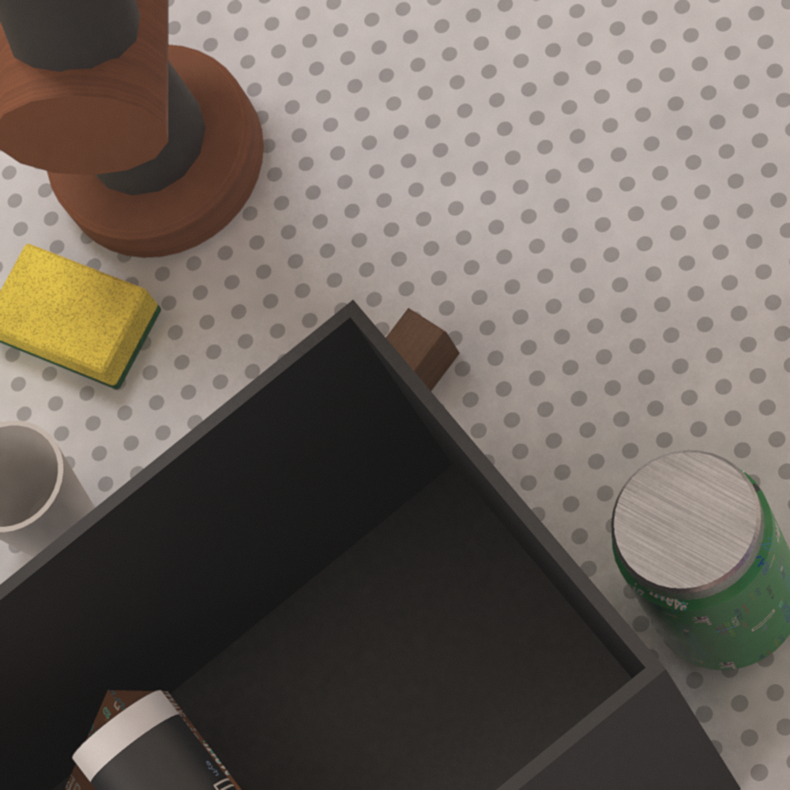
Camera distance of the cup at 34,487, in metres? Just the number.
1.94
Compute the depth of the sponge at 74,316 in camera coordinates. I need it in metres. Just the number.
1.96
How far from the camera would you say the block at 423,347 is, in metres? Just the number.
1.89
Distance of the jar at 704,558 from the lens, in metres? Just the number.
1.70
Is the camera more than 1.3 m away from the spot at 29,543? (yes/no)
yes
Tell me the distance between the camera and the spot at 769,482. I need it in metres. Just the number.
1.84
Next, the distance between the sponge at 74,316 and the jar at 704,558. I need it in metres. Just the number.
0.45
